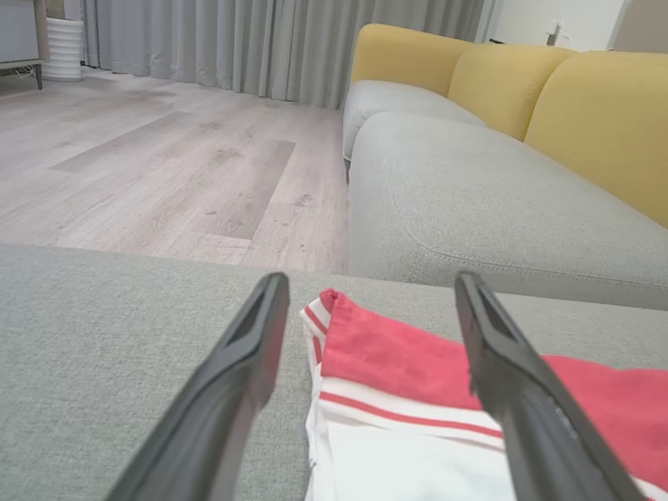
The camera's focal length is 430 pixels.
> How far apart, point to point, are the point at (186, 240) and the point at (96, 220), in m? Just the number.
0.245
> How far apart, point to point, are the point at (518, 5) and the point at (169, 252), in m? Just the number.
2.569
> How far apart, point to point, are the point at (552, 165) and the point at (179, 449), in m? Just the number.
1.117
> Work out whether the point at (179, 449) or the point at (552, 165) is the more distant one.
point at (552, 165)
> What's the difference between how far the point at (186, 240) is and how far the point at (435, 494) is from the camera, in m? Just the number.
0.996
